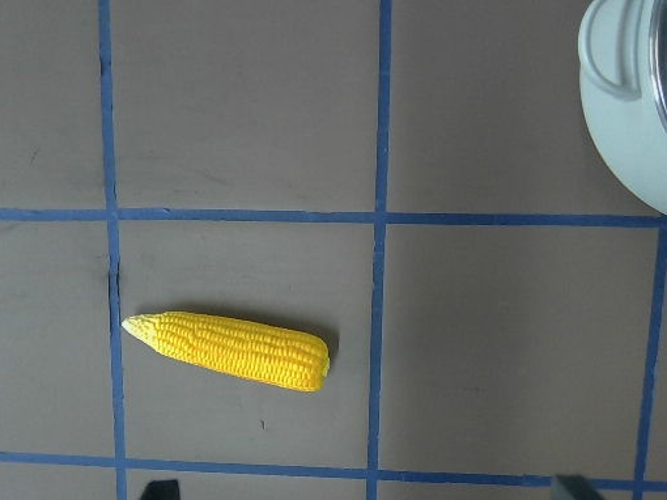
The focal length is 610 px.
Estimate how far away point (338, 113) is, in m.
0.517
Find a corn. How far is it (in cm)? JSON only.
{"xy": [229, 348], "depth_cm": 50.7}
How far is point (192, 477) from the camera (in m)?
0.576
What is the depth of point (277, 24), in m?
0.510
